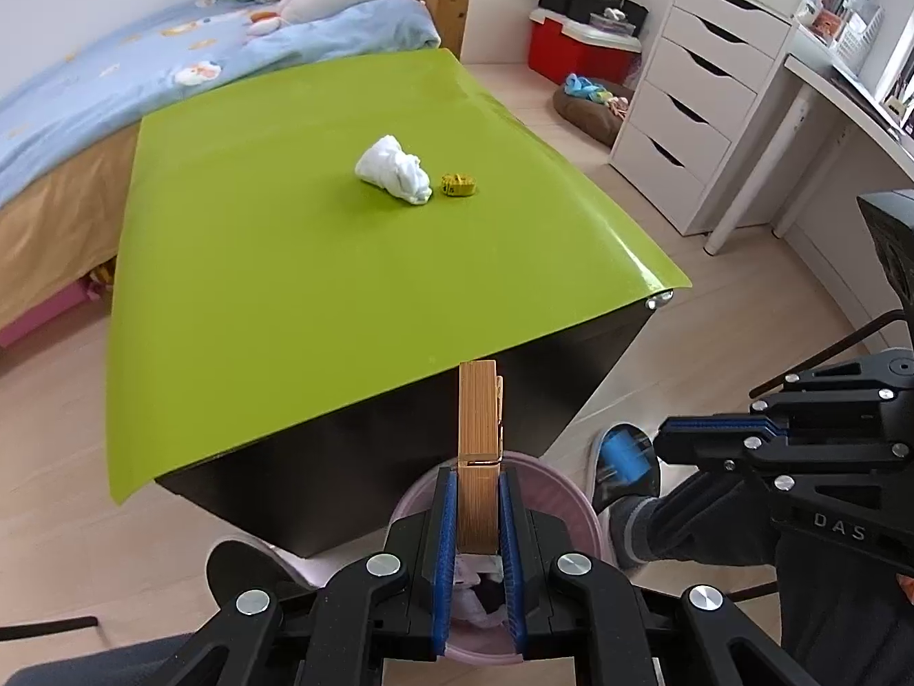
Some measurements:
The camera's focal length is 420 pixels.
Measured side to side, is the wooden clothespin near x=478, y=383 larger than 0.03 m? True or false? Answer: false
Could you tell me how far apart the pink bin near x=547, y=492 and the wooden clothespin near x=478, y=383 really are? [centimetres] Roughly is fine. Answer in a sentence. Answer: Going straight from the pink bin near x=547, y=492 to the wooden clothespin near x=478, y=383 covers 34 cm.
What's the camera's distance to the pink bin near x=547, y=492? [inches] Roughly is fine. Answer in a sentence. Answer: The distance from the camera to the pink bin near x=547, y=492 is 17 in.
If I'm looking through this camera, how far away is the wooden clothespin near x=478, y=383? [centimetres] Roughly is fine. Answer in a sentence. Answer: In camera coordinates, the wooden clothespin near x=478, y=383 has a depth of 13 cm.
